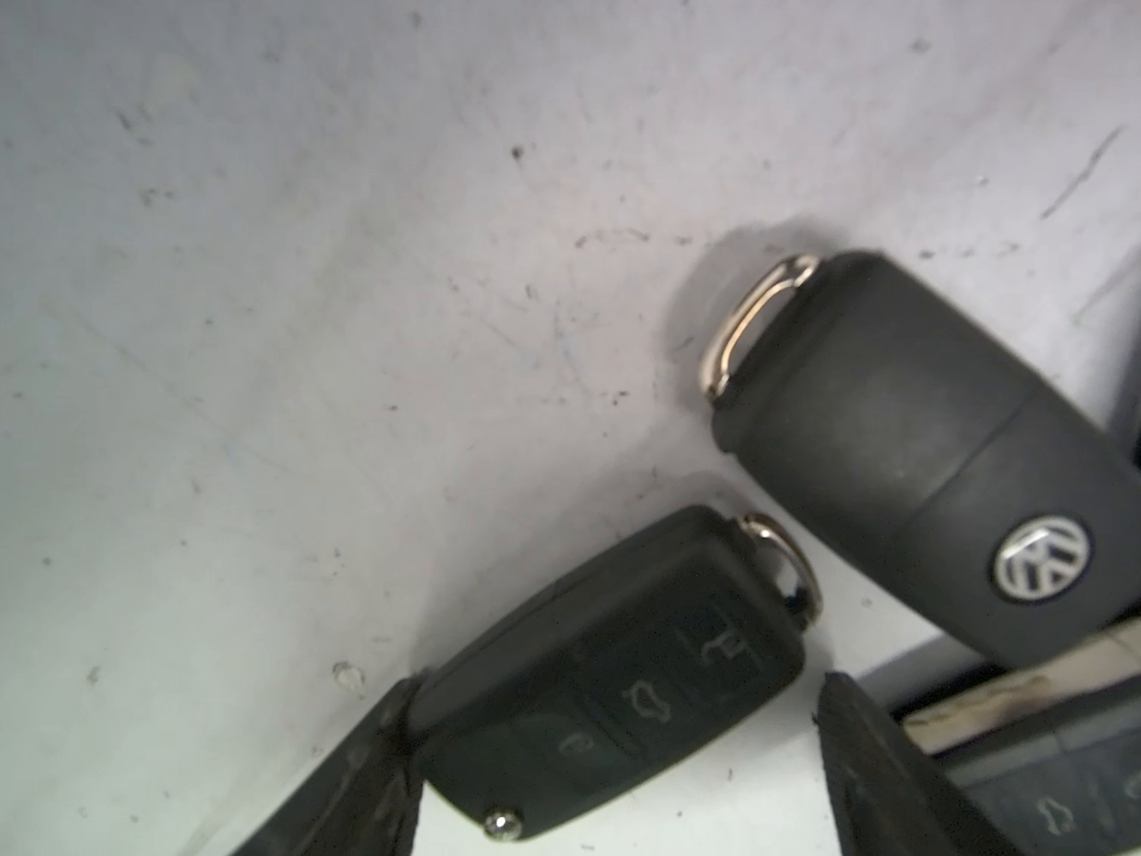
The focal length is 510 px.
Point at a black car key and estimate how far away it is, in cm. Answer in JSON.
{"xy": [653, 646], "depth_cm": 7.3}
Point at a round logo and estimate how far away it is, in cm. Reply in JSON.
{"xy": [1043, 555], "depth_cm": 6.7}
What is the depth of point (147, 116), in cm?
6.6
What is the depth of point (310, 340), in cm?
7.5
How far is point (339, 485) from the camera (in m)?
0.08
